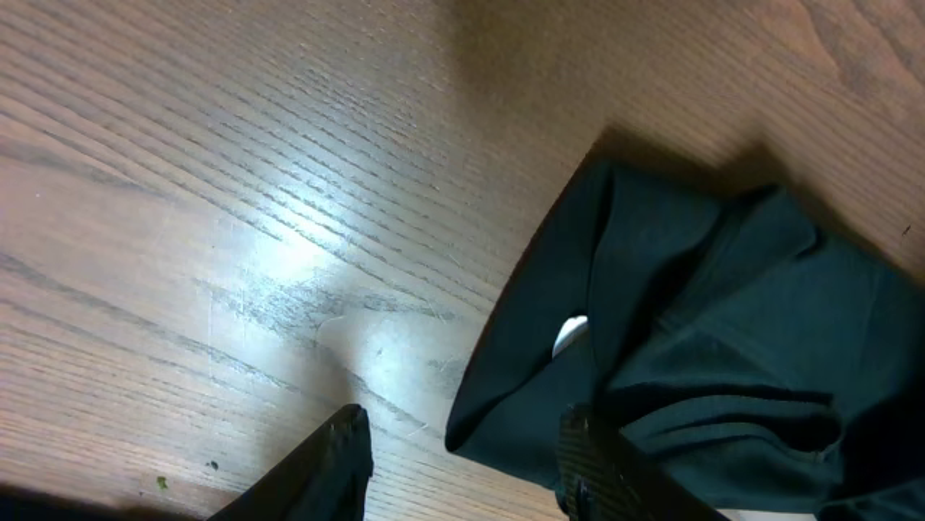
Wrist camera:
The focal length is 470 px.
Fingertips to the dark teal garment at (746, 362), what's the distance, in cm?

~20.2 cm.

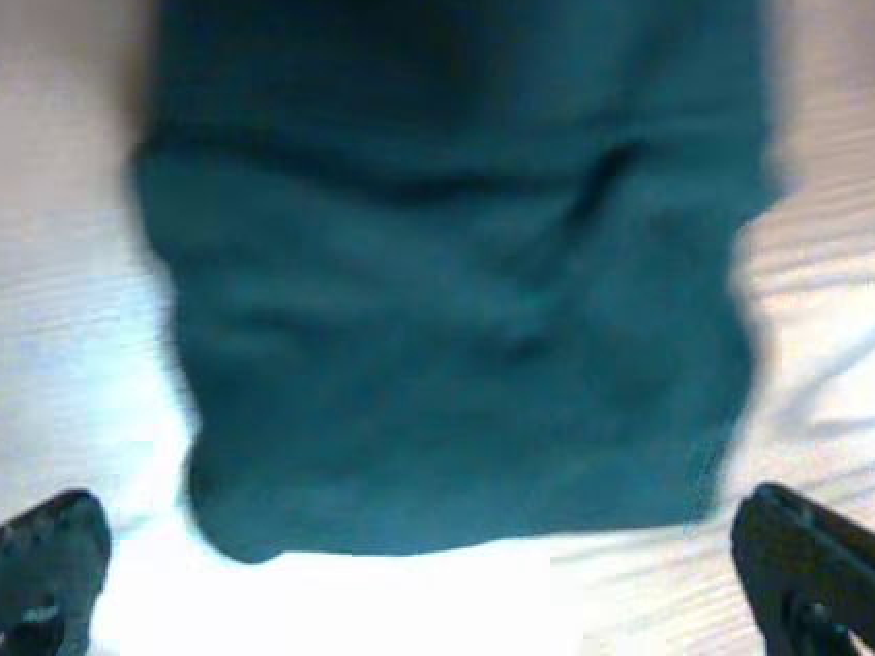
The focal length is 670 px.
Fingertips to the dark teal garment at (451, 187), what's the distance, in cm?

~14.9 cm.

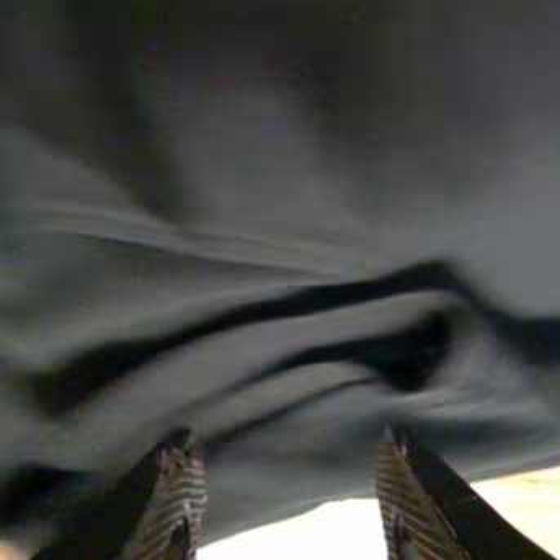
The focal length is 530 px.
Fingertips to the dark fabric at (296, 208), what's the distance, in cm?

~8.6 cm.

